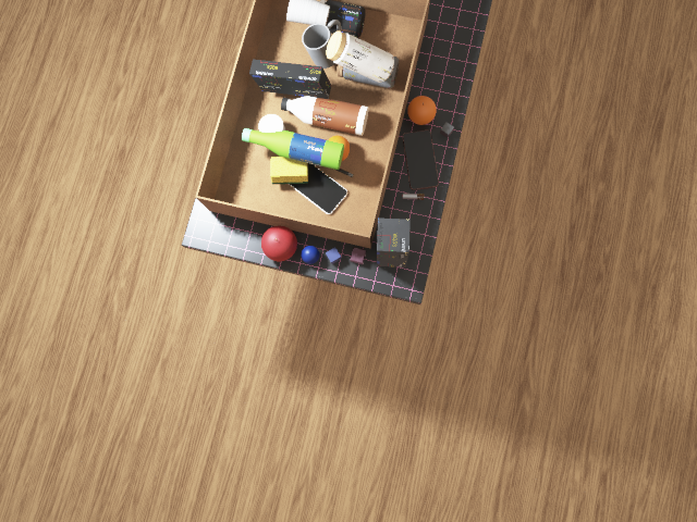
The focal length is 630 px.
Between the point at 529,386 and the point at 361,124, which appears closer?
the point at 361,124

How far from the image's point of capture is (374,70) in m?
1.417

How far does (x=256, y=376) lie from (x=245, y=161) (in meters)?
0.863

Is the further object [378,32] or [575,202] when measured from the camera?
[575,202]

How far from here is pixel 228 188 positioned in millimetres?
1529

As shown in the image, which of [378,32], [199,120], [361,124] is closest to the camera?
[361,124]

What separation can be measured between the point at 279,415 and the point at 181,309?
1.630ft

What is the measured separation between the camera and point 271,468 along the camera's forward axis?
2070mm

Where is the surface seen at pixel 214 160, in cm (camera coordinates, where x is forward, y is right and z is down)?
(145.9, -31.0, -23.2)

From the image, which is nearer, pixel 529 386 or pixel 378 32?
pixel 378 32

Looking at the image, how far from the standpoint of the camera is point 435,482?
2.037 meters

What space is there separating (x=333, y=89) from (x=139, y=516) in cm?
149.8

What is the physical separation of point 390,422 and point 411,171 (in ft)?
3.072

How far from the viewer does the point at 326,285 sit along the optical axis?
7.111ft

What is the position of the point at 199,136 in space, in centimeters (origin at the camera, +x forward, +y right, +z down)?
(228.7, -53.7, -45.0)

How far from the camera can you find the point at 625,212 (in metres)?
2.160

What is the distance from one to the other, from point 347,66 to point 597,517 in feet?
5.185

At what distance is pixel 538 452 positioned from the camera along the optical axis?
2037 millimetres

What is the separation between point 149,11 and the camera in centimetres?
238.5

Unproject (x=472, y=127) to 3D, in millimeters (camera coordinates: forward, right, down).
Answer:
(2241, 437, -472)

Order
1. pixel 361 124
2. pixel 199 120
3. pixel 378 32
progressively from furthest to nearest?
pixel 199 120, pixel 378 32, pixel 361 124

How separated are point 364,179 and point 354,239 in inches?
6.67

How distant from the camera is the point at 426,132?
152.4cm
